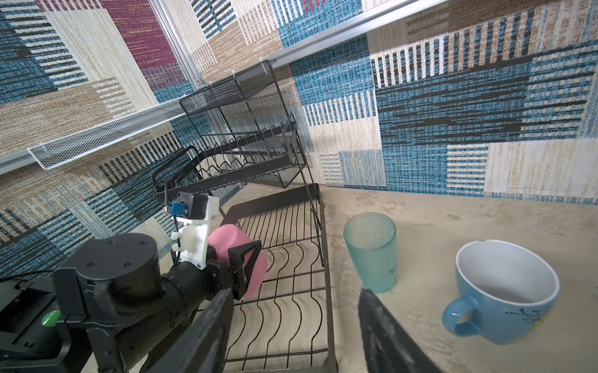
Which sideways nudge to the pink cup near x=227, y=237 is the risky one with the frosted teal cup near x=370, y=229 nearby, right or left from the camera's view?
Right.
Trimming the picture from its left side, which would disappear sooner: the blue mug or the pink cup near x=227, y=237?
The pink cup.
If we want the blue mug and the frosted teal cup near x=370, y=229 less likely to touch, which way should the blue mug be nudged sideways in the picture, left or right?
Right.
